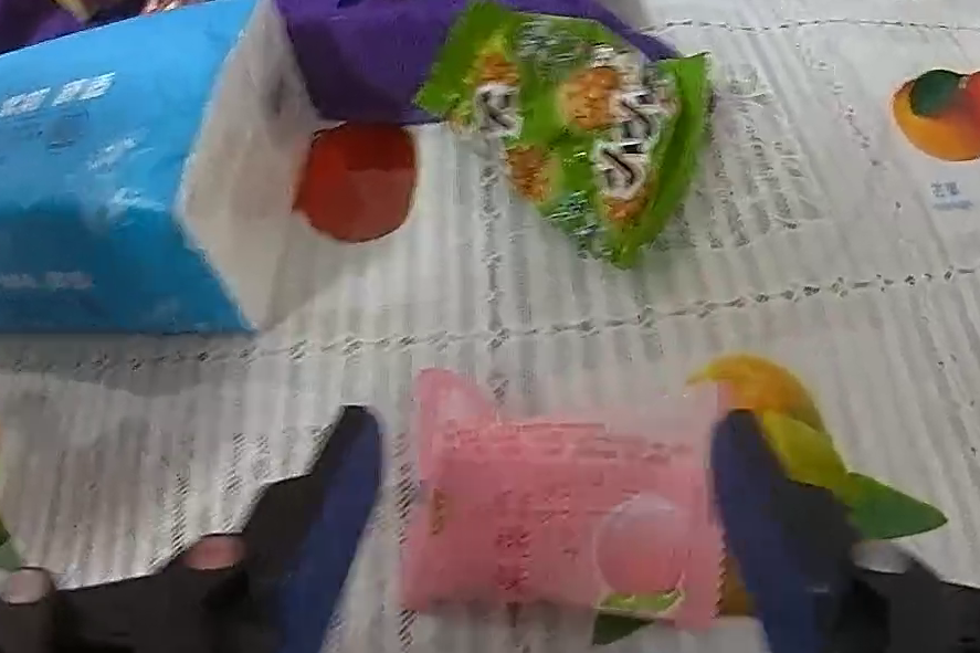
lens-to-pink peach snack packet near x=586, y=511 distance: 5.2 inches
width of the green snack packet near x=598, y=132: 2.0 inches
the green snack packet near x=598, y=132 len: 3.1 inches
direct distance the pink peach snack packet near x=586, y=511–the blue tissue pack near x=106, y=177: 5.3 inches
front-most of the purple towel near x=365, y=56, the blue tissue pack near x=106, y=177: the blue tissue pack
